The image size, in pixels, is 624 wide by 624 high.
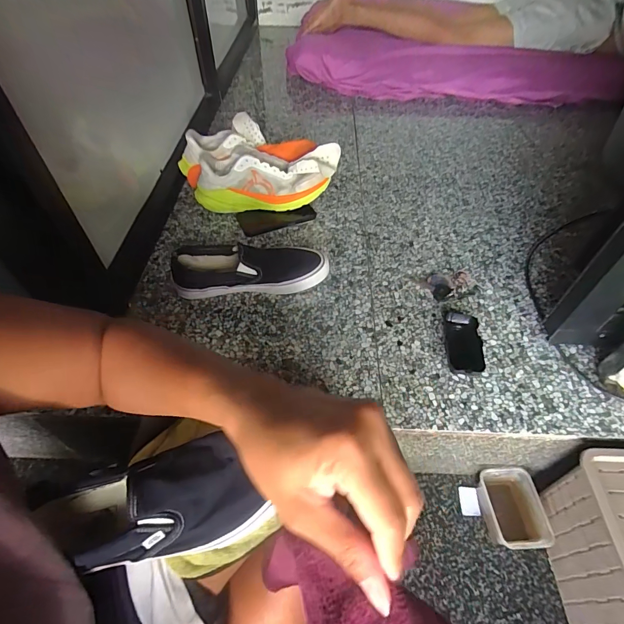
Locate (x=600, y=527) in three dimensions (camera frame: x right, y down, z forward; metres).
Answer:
(0.355, 0.264, 0.459)

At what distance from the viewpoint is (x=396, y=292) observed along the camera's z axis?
663 millimetres

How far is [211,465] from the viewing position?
1.171ft

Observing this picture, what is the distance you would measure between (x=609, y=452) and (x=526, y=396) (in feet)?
0.371

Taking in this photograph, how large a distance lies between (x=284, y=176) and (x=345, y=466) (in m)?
0.690

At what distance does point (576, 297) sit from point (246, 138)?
71.0 centimetres

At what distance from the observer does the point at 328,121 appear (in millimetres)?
1084

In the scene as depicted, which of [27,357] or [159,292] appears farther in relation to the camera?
[159,292]

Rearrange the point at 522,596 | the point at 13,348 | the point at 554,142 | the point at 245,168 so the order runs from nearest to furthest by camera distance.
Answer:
the point at 13,348
the point at 522,596
the point at 245,168
the point at 554,142

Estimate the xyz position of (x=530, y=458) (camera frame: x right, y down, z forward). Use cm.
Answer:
(33.4, 22.4, 56.9)

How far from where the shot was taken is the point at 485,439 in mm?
520

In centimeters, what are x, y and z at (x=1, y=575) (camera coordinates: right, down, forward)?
(-21.2, 18.0, 25.0)

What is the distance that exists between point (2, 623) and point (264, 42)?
6.992 ft

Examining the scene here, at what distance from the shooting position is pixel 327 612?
22.8 cm

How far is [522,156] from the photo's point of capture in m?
0.964

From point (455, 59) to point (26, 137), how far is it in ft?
4.360

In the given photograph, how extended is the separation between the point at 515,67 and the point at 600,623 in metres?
1.448

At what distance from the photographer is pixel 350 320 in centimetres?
62.4

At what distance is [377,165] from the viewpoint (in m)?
0.929

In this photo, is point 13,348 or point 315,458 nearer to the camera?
point 315,458

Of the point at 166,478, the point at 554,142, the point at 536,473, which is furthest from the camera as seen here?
the point at 554,142

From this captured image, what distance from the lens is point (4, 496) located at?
262 mm
